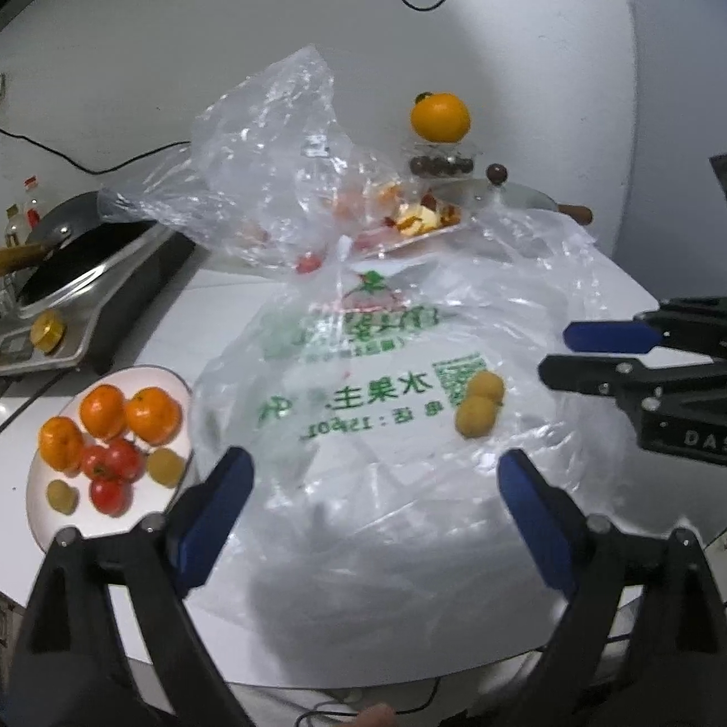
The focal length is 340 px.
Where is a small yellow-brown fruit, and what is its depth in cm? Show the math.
Pixel: (475, 415)
Endpoints: (455, 412), (495, 422)
Span in the image = √((495 − 455)² + (422 − 412)²) = 41 px
True span ≈ 2.6 cm
Distance = focal length × true span ÷ span in the image = 340 × 2.6 ÷ 41 = 21.6 cm
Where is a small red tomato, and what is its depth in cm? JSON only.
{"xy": [124, 460], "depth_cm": 17.8}
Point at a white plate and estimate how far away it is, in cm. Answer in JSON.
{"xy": [149, 498], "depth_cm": 17.9}
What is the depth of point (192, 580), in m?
0.062
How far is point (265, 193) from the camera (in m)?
0.332
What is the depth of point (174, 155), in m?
0.406
